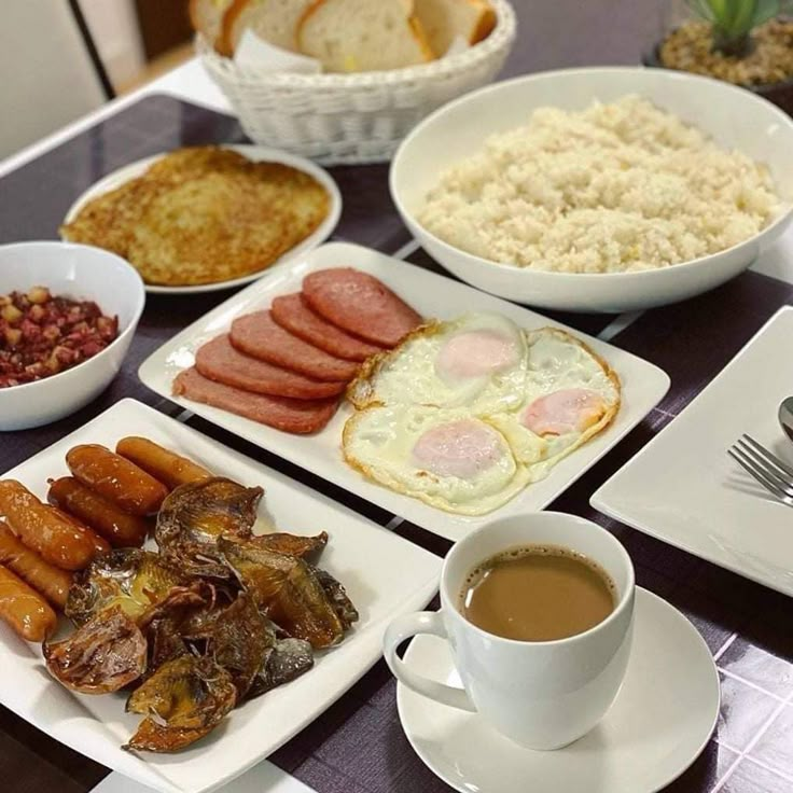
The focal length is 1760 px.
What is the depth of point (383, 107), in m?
1.230
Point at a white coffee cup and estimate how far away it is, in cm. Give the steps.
Position in the image: (528, 669)
Edges: (474, 710), (608, 533)
Apparent size = sqrt((608 - 474)^2 + (710 - 533)^2) = 222 px
Physical size ≈ 10.1 cm
Depth = focal length * physical size / apparent size = 1760 * 10.1 / 222 = 80.1 cm
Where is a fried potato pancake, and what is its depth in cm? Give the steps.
Position in the image: (203, 216)
Edges: (63, 233), (328, 203)
Apparent size = sqrt((328 - 63)^2 + (233 - 203)^2) = 267 px
Physical size ≈ 18.0 cm
Depth = focal length * physical size / apparent size = 1760 * 18.0 / 267 = 118.7 cm
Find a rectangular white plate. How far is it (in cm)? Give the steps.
Position in the image: (428, 303)
Edges: (152, 355), (639, 419)
Apparent size = sqrt((639 - 152)^2 + (419 - 355)^2) = 491 px
Physical size ≈ 28.4 cm
Depth = focal length * physical size / apparent size = 1760 * 28.4 / 491 = 101.8 cm
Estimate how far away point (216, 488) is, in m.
0.943
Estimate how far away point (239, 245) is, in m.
1.164
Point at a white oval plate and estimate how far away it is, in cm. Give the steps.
Position in the image: (255, 156)
Edges: (72, 204), (339, 210)
Apparent size = sqrt((339 - 72)^2 + (210 - 204)^2) = 267 px
Physical size ≈ 19.0 cm
Depth = focal length * physical size / apparent size = 1760 * 19.0 / 267 = 125.2 cm
